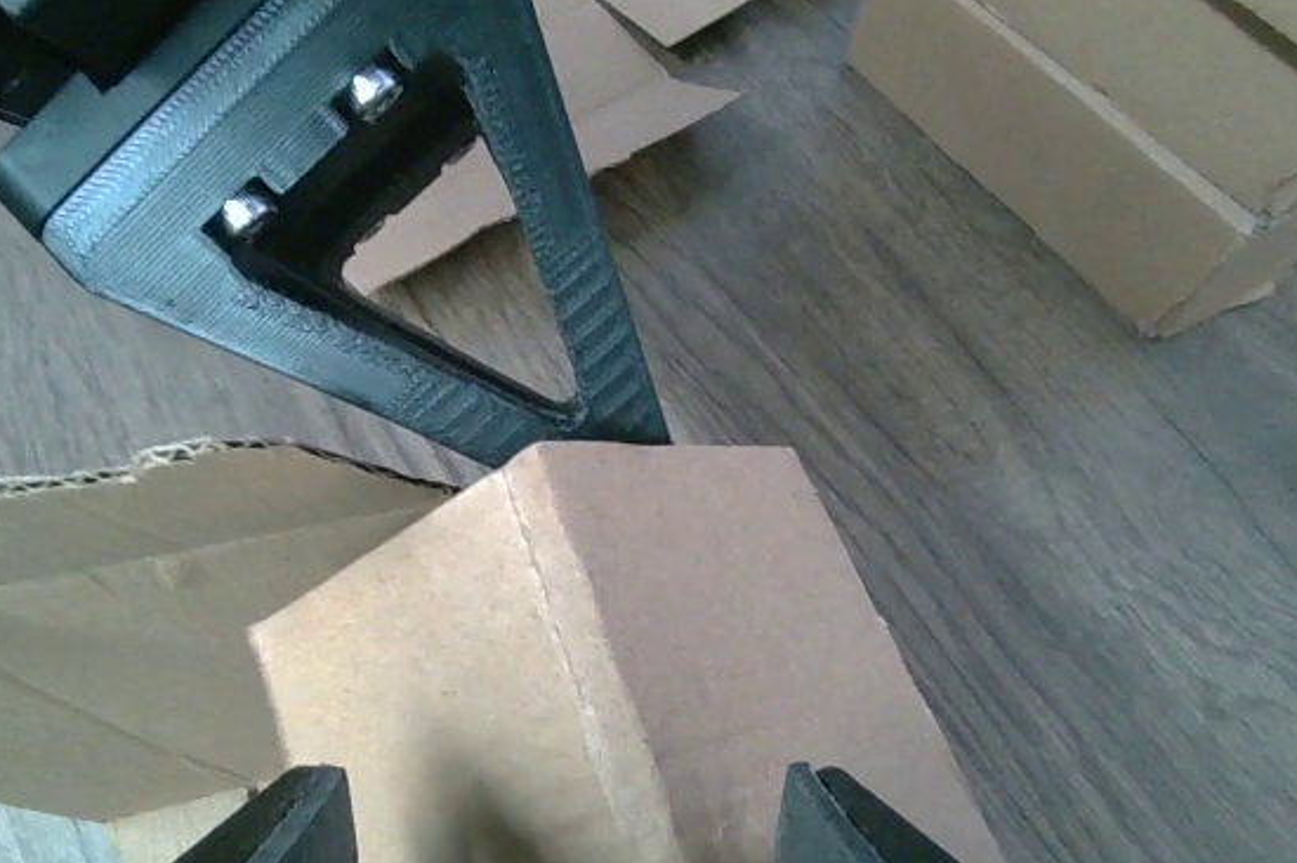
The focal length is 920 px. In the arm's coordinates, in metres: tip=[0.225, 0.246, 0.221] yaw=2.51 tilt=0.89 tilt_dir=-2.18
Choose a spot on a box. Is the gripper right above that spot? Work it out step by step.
Box: pixel (567, 666)
Spot straight below the gripper: (564, 820)
Error right in the image: about 0.001 m
Error up in the image: about 0.016 m
Image right, in the arm's axes = (cos(yaw), sin(yaw)) = (cos(2.51), sin(2.51)) = (-0.807, 0.590)
Image up, in the arm's axes = (-sin(yaw), cos(yaw)) = (-0.590, -0.807)
Move = error right * image right + error up * image up = 0.001 * (-0.807, 0.590) + 0.016 * (-0.590, -0.807) = (-0.010, -0.012) m
Goal = tip + move = (0.225, 0.246) + (-0.010, -0.012) = (0.215, 0.234) m
Length of the move = sqrt((-0.010)^2 + (-0.012)^2) = 0.016 m
Lined up (within 0.02 m)? 0.016 < 0.02, so yes
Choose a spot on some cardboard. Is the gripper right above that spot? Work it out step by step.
Cardboard: pixel (1170, 251)
Spot straight below the gripper: (564, 820)
Error right in the image: about 0.211 m
Error up in the image: about 0.208 m
Image right, in the arm's axes = (cos(yaw), sin(yaw)) = (cos(2.51), sin(2.51)) = (-0.807, 0.590)
Image up, in the arm's axes = (-sin(yaw), cos(yaw)) = (-0.590, -0.807)
Move = error right * image right + error up * image up = 0.211 * (-0.807, 0.590) + 0.208 * (-0.590, -0.807) = (-0.293, -0.043) m
Goal = tip + move = (0.225, 0.246) + (-0.293, -0.043) = (-0.068, 0.203) m
Length of the move = sqrt((-0.293)^2 + (-0.043)^2) = 0.296 m
Lined up (within 0.02 m)? 0.296 >= 0.02, so no
